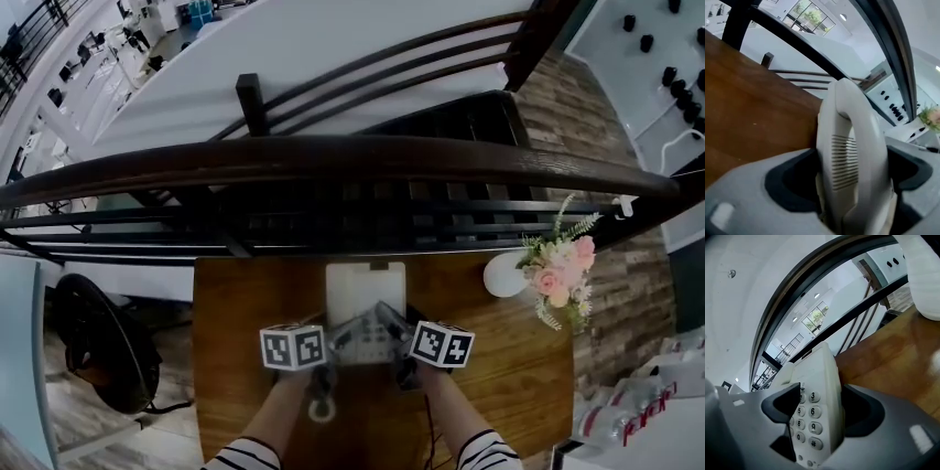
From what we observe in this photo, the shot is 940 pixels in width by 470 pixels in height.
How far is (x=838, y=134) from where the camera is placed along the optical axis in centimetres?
9.5

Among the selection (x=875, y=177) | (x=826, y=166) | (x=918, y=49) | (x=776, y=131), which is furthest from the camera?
(x=918, y=49)

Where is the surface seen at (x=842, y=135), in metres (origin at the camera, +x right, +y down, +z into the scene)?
(0.022, 0.021, 0.096)

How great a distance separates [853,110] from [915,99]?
26.29 inches

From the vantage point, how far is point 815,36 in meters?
1.074

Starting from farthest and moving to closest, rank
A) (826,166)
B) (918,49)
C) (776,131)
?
(918,49) > (776,131) > (826,166)

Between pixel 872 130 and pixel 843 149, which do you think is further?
pixel 843 149

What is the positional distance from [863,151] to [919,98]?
4409 millimetres

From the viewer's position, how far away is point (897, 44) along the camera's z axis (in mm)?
148

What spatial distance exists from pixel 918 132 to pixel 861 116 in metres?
4.145

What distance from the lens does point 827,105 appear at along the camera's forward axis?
0.105 metres

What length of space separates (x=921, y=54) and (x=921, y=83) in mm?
2099

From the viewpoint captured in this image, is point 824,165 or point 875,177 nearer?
point 875,177

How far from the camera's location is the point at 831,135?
9.3cm

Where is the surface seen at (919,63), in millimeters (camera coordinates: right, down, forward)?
(4170, -2408, 1715)

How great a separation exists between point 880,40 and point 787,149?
39.4 centimetres

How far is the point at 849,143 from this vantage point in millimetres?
97

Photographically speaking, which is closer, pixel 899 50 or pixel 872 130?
pixel 872 130

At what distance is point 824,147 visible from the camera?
94 millimetres

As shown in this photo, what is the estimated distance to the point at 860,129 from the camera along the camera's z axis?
0.076m

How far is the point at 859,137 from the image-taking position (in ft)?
0.251

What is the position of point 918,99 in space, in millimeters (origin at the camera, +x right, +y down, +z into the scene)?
(3901, -641, 2019)

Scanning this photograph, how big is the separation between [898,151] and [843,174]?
0.063m
